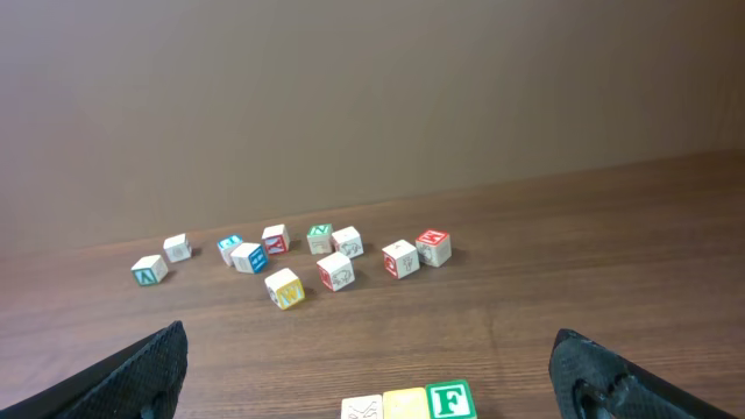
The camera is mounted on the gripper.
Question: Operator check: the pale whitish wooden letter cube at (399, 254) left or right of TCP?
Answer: right

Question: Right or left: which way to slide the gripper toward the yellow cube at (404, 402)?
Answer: right

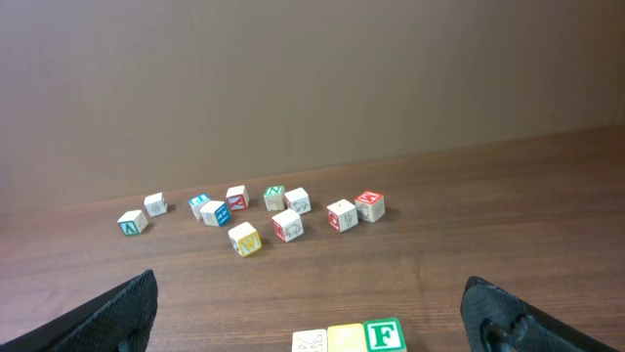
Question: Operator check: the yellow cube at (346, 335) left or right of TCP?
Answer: right

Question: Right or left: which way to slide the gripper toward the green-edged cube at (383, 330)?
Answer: right

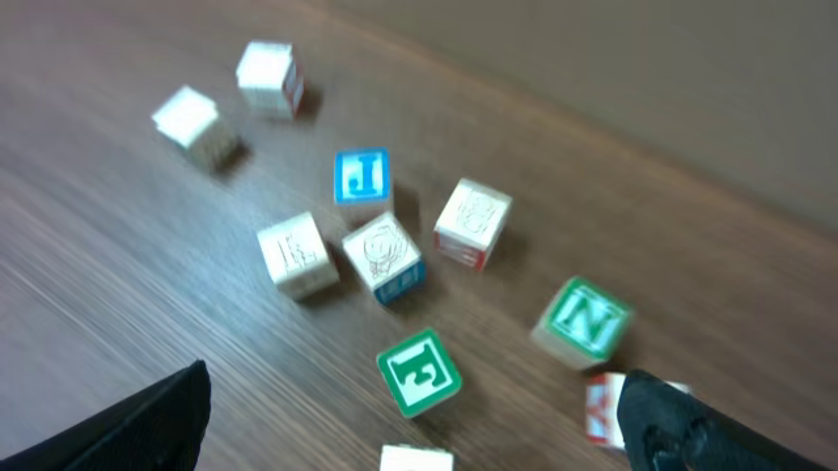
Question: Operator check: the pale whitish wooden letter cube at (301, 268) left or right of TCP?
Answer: left

